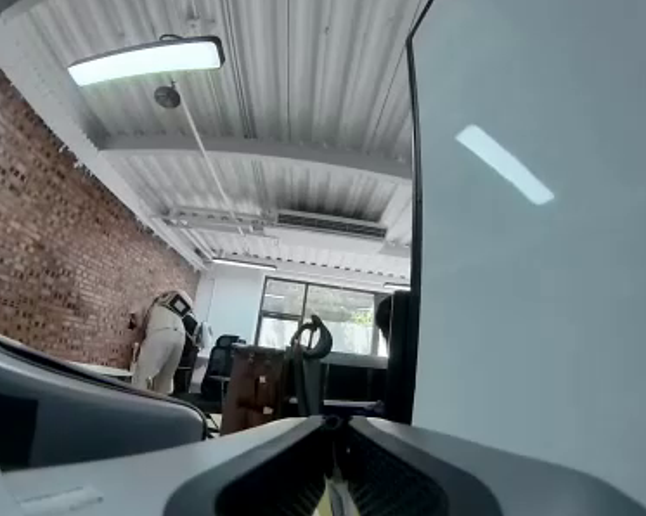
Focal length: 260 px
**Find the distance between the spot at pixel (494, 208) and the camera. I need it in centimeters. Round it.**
18 cm

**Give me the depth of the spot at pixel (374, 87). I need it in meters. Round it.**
1.79 m

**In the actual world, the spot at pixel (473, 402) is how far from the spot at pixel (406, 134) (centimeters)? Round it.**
241 cm

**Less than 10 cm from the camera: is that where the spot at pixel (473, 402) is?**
no

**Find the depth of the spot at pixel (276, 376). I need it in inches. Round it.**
54 in

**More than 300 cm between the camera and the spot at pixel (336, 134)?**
no

